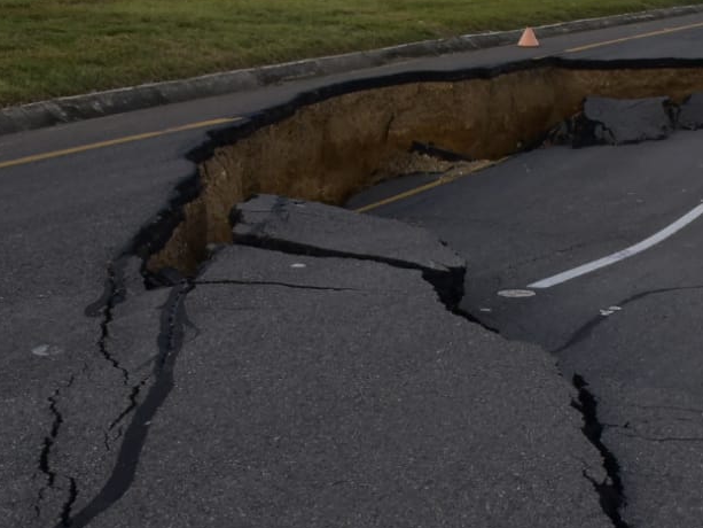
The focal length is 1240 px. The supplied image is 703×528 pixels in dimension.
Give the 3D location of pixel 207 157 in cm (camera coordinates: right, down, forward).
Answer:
(-108, -79, 976)

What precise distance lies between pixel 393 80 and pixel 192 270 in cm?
573

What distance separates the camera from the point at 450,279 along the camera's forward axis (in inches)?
274

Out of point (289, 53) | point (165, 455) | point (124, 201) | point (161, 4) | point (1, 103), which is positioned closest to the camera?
point (165, 455)

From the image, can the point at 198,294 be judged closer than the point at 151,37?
Yes

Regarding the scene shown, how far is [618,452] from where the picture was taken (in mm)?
4563

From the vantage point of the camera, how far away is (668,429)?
4834mm

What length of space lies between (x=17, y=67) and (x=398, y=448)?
31.7 ft

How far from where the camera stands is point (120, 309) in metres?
6.14

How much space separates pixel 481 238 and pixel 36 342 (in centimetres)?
416

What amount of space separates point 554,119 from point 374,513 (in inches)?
451

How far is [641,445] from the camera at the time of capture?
465cm

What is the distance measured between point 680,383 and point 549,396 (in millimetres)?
773

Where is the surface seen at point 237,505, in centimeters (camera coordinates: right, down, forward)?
(-37, 79, 405)

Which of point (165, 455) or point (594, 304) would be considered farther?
point (594, 304)

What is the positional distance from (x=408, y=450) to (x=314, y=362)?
3.30 feet

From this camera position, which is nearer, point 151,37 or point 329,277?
point 329,277

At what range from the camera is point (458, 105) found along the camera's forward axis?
44.5ft

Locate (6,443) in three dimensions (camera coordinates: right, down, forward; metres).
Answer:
(-1.22, 0.65, 4.55)

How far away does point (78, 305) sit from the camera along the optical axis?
6.20 m

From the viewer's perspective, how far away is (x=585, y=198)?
10475 millimetres

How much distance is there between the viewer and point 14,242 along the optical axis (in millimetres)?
7301

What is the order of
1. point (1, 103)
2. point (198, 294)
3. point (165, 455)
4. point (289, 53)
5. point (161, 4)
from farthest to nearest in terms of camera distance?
1. point (161, 4)
2. point (289, 53)
3. point (1, 103)
4. point (198, 294)
5. point (165, 455)
